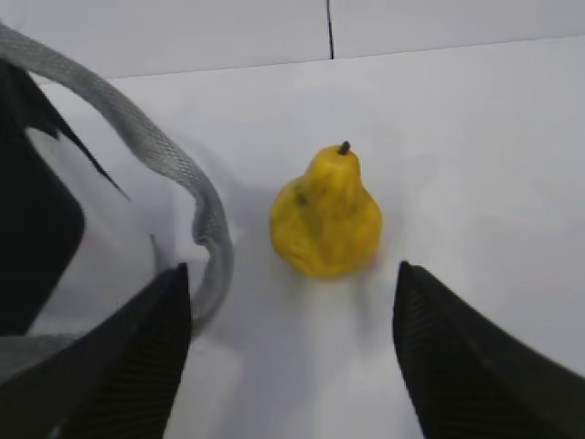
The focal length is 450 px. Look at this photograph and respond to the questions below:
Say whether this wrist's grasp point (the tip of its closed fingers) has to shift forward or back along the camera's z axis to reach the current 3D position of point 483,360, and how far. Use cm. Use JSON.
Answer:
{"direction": "back", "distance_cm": 4.5}

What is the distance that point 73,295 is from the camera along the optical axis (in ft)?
0.663

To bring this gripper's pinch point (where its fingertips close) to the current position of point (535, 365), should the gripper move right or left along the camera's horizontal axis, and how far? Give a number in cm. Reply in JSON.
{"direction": "right", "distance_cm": 4.1}

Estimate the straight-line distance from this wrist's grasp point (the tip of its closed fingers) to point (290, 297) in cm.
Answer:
18.0

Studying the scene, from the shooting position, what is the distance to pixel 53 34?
18.96 inches

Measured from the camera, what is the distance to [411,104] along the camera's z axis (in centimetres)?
41.3

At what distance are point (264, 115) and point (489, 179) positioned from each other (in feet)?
0.692

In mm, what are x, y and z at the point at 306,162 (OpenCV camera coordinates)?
(10, -34, 383)

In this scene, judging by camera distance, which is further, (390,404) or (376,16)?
(376,16)

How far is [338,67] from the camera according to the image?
0.471 m

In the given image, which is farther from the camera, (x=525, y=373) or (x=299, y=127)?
(x=299, y=127)

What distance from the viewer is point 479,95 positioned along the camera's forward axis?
407mm

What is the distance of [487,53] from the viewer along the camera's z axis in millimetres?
446

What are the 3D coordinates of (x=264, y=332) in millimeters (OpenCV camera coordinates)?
(-19, 82, 283)

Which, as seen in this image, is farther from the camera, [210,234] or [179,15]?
[179,15]

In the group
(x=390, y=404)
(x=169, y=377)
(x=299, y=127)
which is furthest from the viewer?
(x=299, y=127)

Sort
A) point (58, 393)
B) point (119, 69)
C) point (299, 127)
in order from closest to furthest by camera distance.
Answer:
point (58, 393), point (299, 127), point (119, 69)

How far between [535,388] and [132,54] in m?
0.514

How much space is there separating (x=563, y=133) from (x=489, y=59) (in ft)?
0.382

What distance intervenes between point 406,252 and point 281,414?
131 mm

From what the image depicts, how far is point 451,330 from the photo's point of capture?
86 mm

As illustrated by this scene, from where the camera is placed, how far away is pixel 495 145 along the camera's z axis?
1.193 feet

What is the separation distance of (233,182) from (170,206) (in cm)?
5.5

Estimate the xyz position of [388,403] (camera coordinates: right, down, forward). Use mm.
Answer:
(51, 110, 246)

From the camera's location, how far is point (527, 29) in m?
0.444

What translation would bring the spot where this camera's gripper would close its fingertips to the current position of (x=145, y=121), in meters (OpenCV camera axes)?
(-0.058, -0.058, 0.059)

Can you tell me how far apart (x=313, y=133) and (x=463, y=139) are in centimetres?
12.7
